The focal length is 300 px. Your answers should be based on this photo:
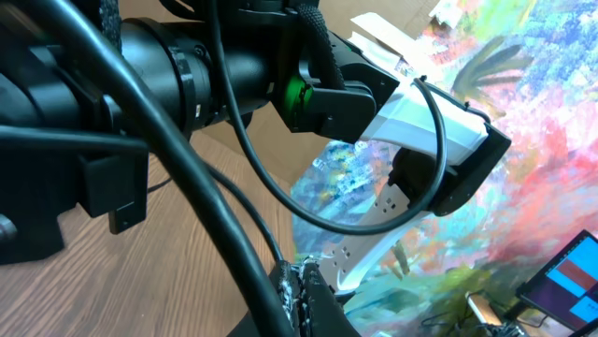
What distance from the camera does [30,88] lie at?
82mm

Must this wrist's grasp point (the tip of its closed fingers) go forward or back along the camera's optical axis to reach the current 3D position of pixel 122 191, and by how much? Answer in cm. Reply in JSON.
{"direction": "forward", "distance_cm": 1.9}

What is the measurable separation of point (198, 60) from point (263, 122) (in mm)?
828

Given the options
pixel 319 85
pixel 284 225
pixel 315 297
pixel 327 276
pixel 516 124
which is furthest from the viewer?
pixel 516 124

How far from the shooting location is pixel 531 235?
1.289 meters

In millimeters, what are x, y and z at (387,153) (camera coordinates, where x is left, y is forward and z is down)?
(-303, 1055, -52)

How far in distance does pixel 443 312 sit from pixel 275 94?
1.691 m

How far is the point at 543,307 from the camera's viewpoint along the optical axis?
1.168m

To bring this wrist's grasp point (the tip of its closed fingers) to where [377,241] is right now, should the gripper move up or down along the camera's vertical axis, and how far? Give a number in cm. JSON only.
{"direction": "down", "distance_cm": 6.9}

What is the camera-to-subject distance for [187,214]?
64.6cm

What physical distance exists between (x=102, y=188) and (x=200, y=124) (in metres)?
0.064

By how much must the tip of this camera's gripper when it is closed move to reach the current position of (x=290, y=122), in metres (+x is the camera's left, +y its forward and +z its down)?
(0.005, 0.095, -0.063)

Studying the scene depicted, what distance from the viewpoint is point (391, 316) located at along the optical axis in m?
1.507

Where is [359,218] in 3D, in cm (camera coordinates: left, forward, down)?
(-23.0, 117.8, 19.2)

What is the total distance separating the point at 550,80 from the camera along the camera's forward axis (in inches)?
38.19

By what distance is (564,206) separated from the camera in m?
1.220

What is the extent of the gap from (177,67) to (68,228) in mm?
467

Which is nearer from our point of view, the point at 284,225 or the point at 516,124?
the point at 284,225

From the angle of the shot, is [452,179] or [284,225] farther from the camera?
[284,225]

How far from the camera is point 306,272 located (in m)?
0.082

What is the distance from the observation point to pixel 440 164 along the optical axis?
316mm

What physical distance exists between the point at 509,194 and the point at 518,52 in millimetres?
547

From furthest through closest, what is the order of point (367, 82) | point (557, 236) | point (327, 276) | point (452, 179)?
point (557, 236) → point (327, 276) → point (452, 179) → point (367, 82)

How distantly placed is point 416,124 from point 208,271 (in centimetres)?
46.1

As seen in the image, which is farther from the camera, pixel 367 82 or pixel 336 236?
pixel 336 236

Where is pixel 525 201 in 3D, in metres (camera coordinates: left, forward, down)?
(-0.904, 1.205, 0.131)

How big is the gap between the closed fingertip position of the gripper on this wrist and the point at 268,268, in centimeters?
61.8
